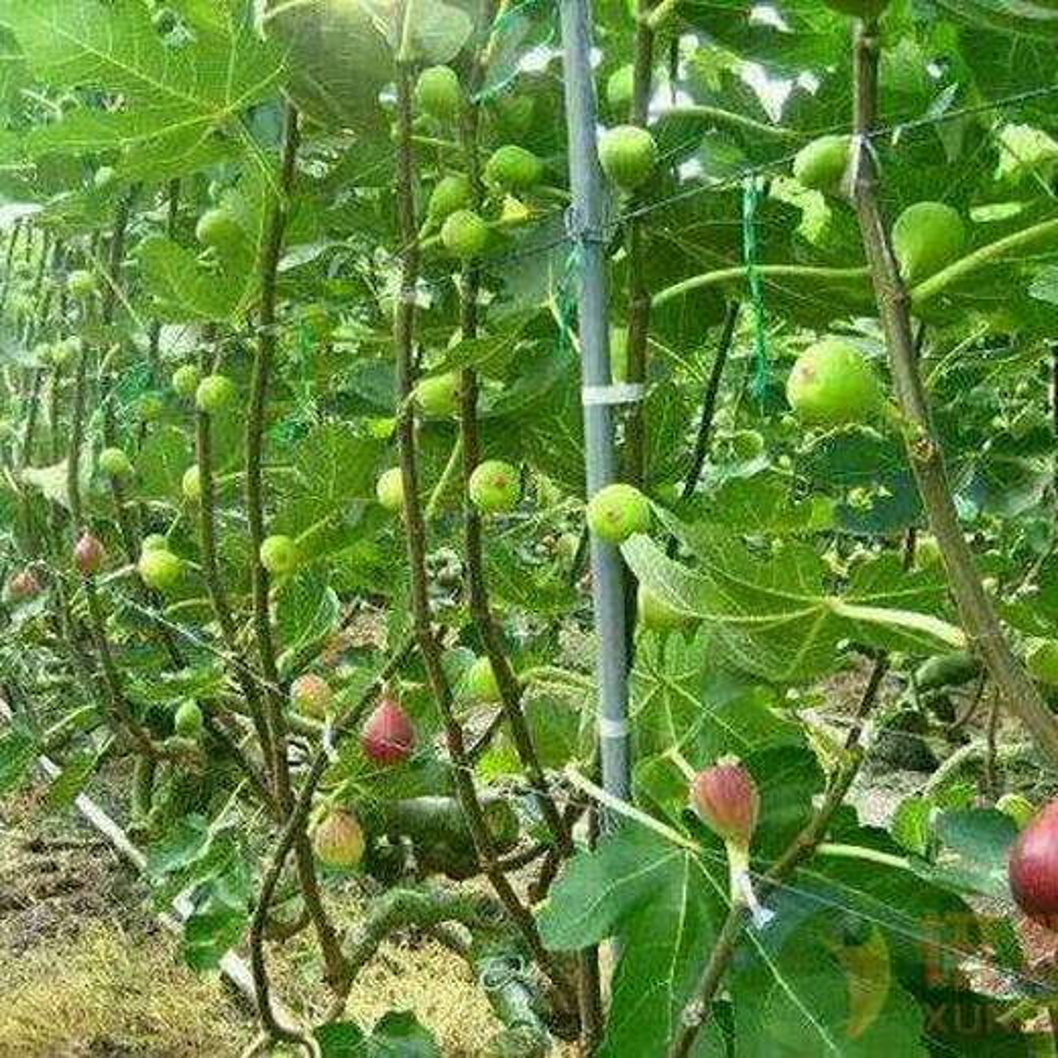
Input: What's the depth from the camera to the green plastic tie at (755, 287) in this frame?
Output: 1.30 m
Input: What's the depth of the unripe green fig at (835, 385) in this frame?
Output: 1.13 m
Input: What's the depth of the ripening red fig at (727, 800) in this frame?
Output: 1.26 m
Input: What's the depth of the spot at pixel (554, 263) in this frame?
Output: 1.58 m
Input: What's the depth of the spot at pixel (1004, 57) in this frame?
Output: 1.42 m
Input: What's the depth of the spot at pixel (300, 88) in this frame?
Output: 1.55 m
